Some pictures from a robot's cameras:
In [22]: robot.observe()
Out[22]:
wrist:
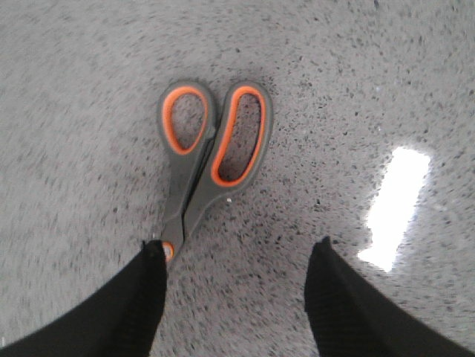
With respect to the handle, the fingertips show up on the right side of the frame.
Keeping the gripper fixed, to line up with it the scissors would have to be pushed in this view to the right.
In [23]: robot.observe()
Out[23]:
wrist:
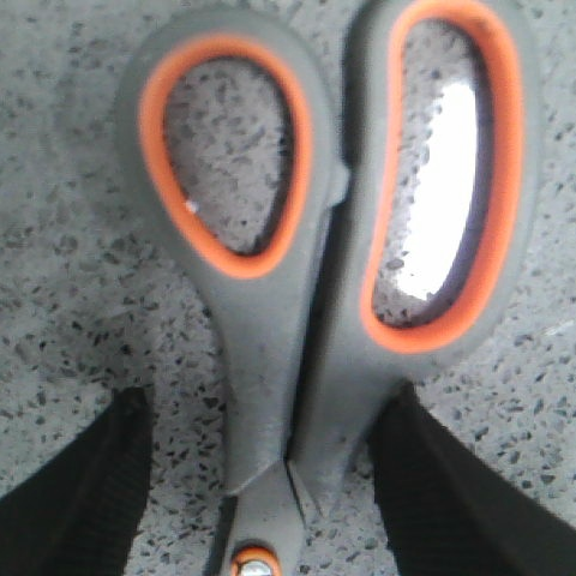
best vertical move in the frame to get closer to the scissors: down
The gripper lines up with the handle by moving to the right.
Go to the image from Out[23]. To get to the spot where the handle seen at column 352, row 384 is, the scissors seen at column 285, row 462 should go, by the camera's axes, 13 mm to the right, 18 mm up and 6 mm back.
